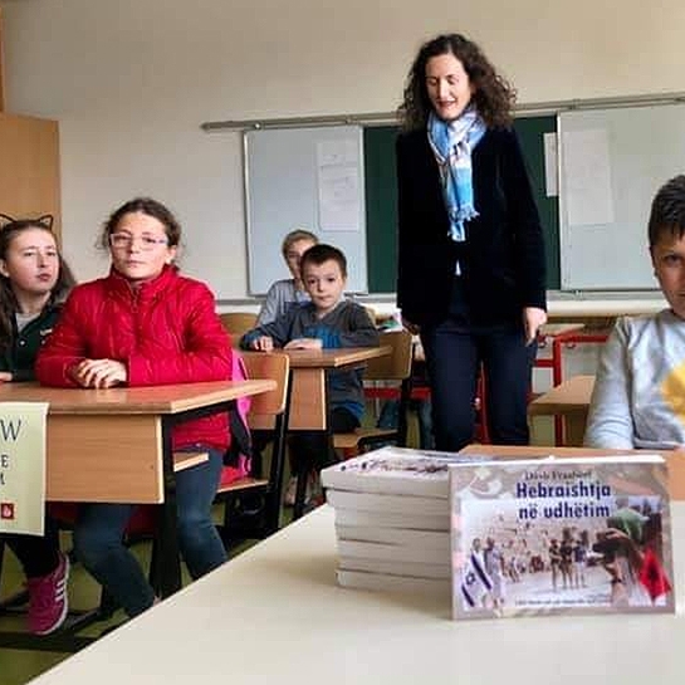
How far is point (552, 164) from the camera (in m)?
5.992
